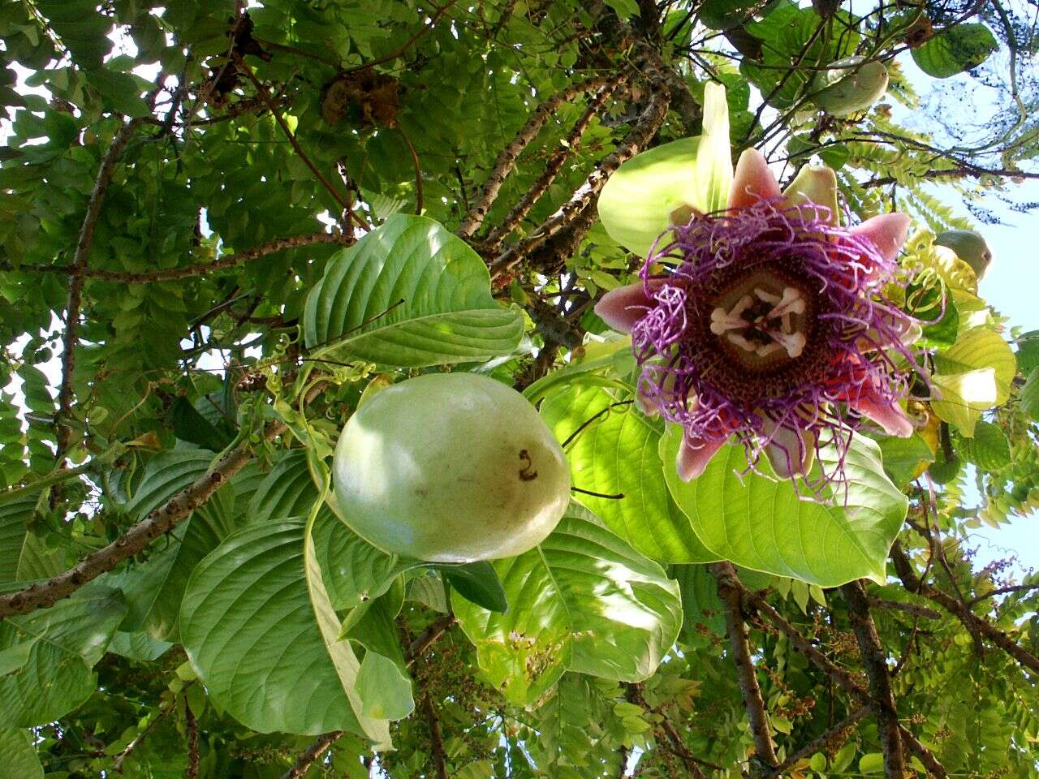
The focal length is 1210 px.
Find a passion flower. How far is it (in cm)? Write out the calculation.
Position in the image: (770, 324)
Edge pixels: (752, 464), (808, 169)
Size in pixels = √((808 − 752)² + (464 − 169)²) = 300 px
True size ≈ 11.8 cm
Depth = focal length × true size ÷ size in pixels = 1210 × 11.8 ÷ 300 = 47.6 cm
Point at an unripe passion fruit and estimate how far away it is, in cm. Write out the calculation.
Position in the image: (451, 471)
Edge pixels: (334, 458), (570, 481)
Size in pixels = √((570 − 334)² + (481 − 458)²) = 237 px
True size ≈ 8.5 cm
Depth = focal length × true size ÷ size in pixels = 1210 × 8.5 ÷ 237 = 43.4 cm
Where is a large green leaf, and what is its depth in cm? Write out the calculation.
Position in the image: (792, 518)
Edge pixels: (671, 492), (896, 534)
Size in pixels = √((896 − 671)² + (534 − 492)²) = 229 px
True size ≈ 9.5 cm
Depth = focal length × true size ÷ size in pixels = 1210 × 9.5 ÷ 229 = 50.2 cm
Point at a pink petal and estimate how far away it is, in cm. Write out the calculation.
Position in the image: (884, 415)
Edge pixels: (853, 399), (912, 430)
Size in pixels = √((912 − 853)² + (430 − 399)²) = 67 px
True size ≈ 2.7 cm
Depth = focal length × true size ÷ size in pixels = 1210 × 2.7 ÷ 67 = 48.8 cm
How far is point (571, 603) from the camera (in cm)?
54.5
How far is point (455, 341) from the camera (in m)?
0.506
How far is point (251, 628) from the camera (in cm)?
52.2
